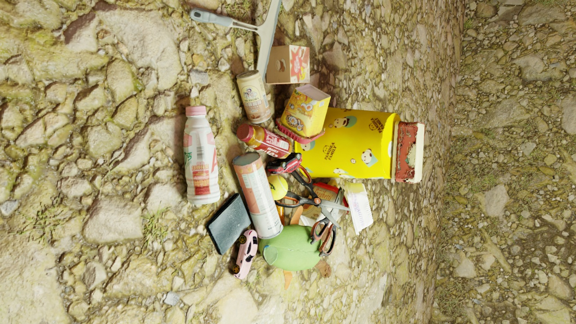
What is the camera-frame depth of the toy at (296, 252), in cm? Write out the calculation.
Opposite edges: (284, 279), (334, 235)
Physical size across the line of sight ~ 17.9 cm
Apparent size = sqrt((334 - 284)**2 + (279 - 235)**2) = 67 px
Focal length ~ 410 px
Depth = focal length * physical size / apparent size = 410 * 17.9 / 67 = 109.5 cm
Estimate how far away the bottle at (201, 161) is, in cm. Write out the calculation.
Opposite edges: (195, 105), (204, 204)
Physical size across the line of sight ~ 20.2 cm
Apparent size = sqrt((204 - 195)**2 + (204 - 105)**2) = 99 px
Depth = focal length * physical size / apparent size = 410 * 20.2 / 99 = 83.7 cm
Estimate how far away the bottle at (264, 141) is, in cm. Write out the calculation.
Opposite edges: (237, 127), (290, 153)
Physical size across the line of sight ~ 14.5 cm
Apparent size = sqrt((290 - 237)**2 + (153 - 127)**2) = 59 px
Depth = focal length * physical size / apparent size = 410 * 14.5 / 59 = 100.8 cm
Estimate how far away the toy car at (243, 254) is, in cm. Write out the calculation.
Opposite edges: (253, 229), (239, 279)
Physical size across the line of sight ~ 12.5 cm
Apparent size = sqrt((253 - 239)**2 + (279 - 229)**2) = 52 px
Depth = focal length * physical size / apparent size = 410 * 12.5 / 52 = 98.6 cm
